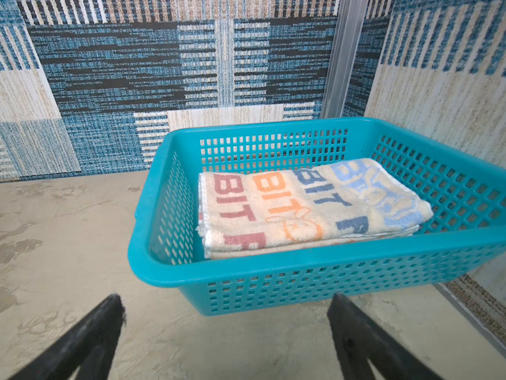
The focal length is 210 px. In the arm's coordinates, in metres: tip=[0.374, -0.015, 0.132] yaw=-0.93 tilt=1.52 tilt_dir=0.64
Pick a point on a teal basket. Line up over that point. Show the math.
Teal basket: at (287, 263)
Spot straight below the gripper: below the image
Error right in the image ≈ 0.039 m
Error up in the image ≈ 0.035 m
Image right, in the arm's axes = (cos(yaw), sin(yaw)) = (cos(-0.93), sin(-0.93)) = (0.598, -0.802)
Image up, in the arm's axes = (-sin(yaw), cos(yaw)) = (0.802, 0.598)
Move = error right · image right + error up · image up = 0.039 · (0.598, -0.802) + 0.035 · (0.802, 0.598) = (0.051, -0.010) m
Goal = tip + move = (0.374, -0.015) + (0.051, -0.010) = (0.425, -0.025) m
Distance to move = √(0.051² + (-0.010)²) = 0.052 m
Lined up before the move (within 0.02 m)? 0.052 ≥ 0.02, so no
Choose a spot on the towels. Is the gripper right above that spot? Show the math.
Towels: at (304, 207)
Spot straight below the gripper: below the image
Error right in the image ≈ 0.098 m
Error up in the image ≈ 0.161 m
Image right, in the arm's axes = (cos(yaw), sin(yaw)) = (cos(-0.93), sin(-0.93)) = (0.598, -0.802)
Image up, in the arm's axes = (-sin(yaw), cos(yaw)) = (0.802, 0.598)
Move = error right · image right + error up · image up = 0.098 · (0.598, -0.802) + 0.161 · (0.802, 0.598) = (0.188, 0.018) m
Goal = tip + move = (0.374, -0.015) + (0.188, 0.018) = (0.562, 0.003) m
Distance to move = √(0.188² + 0.018²) = 0.189 m
Lined up (within 0.02 m)? 0.189 ≥ 0.02, so no
